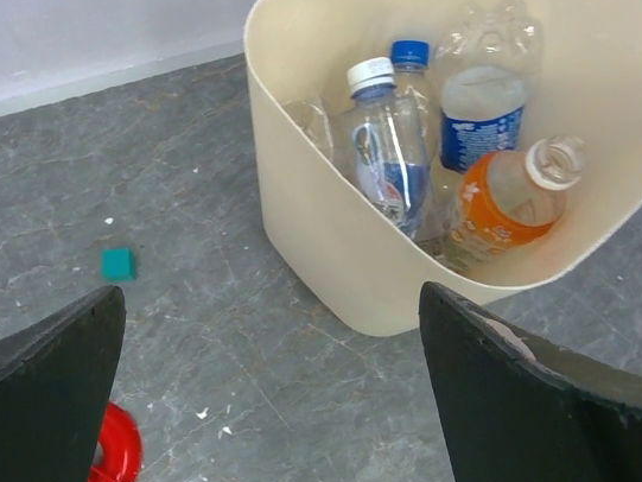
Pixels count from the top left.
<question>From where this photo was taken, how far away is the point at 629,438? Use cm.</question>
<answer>Looks like 6.5 cm.</answer>
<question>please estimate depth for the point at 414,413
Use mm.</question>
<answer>I'd say 461 mm.</answer>
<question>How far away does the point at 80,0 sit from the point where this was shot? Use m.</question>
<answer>I'd say 0.454 m.</answer>
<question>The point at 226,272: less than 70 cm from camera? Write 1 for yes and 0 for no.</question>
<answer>1</answer>
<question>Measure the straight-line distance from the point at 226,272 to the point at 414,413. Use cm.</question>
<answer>Close to 21.1 cm.</answer>
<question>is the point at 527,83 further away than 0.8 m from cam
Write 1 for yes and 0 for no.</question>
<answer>0</answer>
